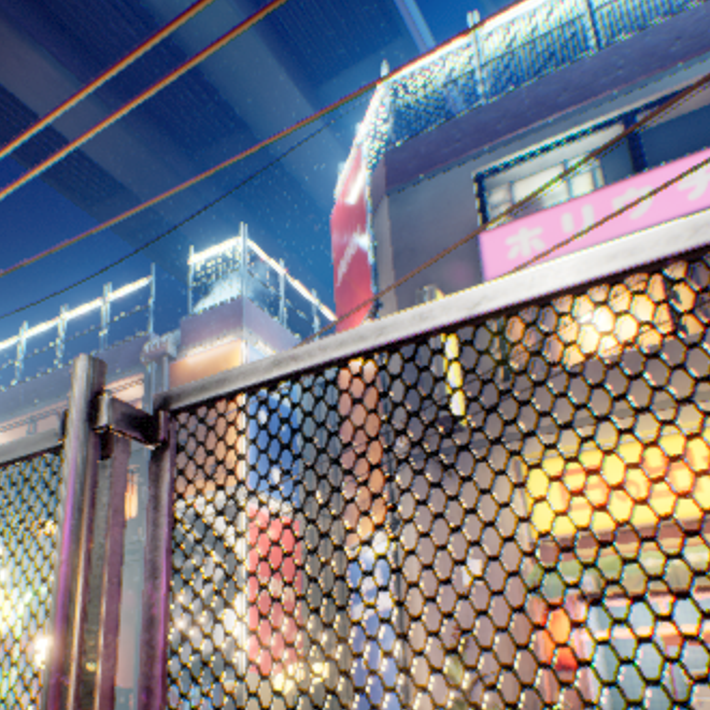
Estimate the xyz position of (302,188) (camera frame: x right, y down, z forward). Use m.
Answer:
(-2.71, -7.48, 33.61)

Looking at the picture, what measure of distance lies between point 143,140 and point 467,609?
25633 millimetres

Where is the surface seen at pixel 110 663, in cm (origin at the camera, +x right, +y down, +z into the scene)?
(-63, 80, 162)

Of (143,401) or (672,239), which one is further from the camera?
(143,401)

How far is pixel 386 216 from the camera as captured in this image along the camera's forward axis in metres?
15.4

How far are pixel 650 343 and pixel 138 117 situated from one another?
25.0 meters

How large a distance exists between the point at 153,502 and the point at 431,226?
527 inches

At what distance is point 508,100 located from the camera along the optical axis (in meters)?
15.0

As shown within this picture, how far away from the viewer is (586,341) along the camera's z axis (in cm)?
1284

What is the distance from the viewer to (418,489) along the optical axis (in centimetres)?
1237

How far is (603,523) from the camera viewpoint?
10.9 meters

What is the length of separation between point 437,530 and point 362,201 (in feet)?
26.1

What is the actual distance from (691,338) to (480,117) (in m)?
6.41

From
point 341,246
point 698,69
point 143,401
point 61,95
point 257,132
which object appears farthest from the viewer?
point 257,132

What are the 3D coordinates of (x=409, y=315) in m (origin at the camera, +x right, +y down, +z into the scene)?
(0.11, -0.08, 1.58)

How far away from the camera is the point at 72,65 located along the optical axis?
27.2 meters

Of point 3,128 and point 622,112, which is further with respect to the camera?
point 3,128

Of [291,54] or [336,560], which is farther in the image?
[291,54]

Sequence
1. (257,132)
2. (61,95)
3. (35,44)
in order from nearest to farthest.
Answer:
1. (35,44)
2. (61,95)
3. (257,132)

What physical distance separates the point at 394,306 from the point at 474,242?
189 cm

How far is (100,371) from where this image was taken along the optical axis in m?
1.75

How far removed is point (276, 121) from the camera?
98.6 ft

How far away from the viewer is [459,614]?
1111 cm
